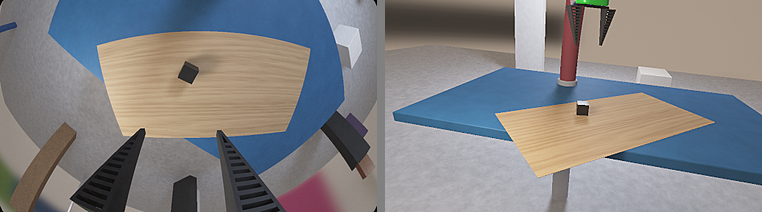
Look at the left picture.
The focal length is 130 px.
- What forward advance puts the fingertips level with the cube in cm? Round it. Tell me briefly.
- 18 cm ahead.
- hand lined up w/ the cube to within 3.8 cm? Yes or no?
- Yes
